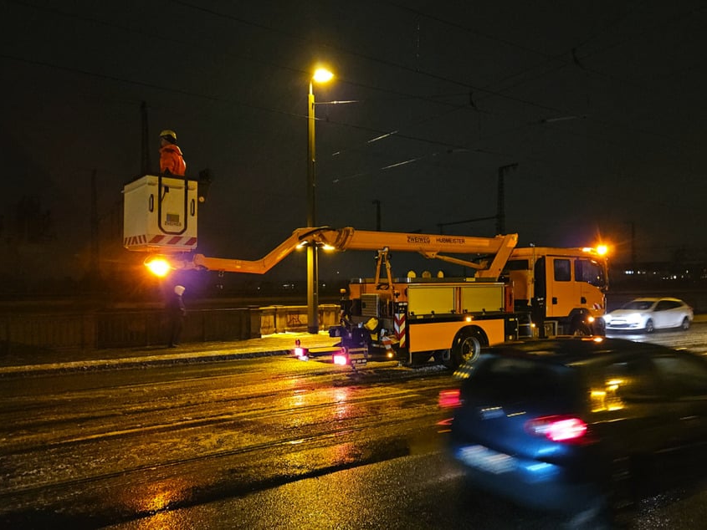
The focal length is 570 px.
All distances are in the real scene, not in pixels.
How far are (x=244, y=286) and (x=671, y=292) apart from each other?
48.2m

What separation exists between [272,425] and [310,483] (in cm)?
240

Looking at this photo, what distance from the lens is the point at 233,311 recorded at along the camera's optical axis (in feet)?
61.0

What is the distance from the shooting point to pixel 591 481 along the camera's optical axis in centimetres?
436

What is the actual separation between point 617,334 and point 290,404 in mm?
16806

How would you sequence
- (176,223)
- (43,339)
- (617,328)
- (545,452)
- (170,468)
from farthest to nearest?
(617,328) → (43,339) → (176,223) → (170,468) → (545,452)

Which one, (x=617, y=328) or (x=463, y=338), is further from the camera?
(x=617, y=328)

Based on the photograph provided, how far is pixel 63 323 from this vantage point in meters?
15.7

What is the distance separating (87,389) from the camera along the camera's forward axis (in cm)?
1070

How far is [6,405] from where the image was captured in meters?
9.28

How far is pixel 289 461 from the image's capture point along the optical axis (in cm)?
610

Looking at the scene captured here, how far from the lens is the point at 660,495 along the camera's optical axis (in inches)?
187

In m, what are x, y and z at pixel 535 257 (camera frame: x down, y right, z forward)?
(-0.18, 4.53, 14.22)

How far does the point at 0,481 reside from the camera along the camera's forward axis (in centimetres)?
555

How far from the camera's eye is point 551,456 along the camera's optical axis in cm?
440

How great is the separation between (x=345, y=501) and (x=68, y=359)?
11.7 m

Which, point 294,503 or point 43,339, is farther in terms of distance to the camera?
point 43,339

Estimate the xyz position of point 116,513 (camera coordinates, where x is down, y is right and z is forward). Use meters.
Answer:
(2.01, -1.91, 4.70)

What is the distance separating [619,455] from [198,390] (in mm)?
7715

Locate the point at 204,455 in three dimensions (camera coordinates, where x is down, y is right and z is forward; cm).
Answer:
(209, -163, 635)

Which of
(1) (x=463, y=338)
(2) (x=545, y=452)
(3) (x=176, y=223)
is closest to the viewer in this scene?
(2) (x=545, y=452)

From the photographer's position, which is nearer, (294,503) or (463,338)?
(294,503)

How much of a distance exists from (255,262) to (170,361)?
3963 mm
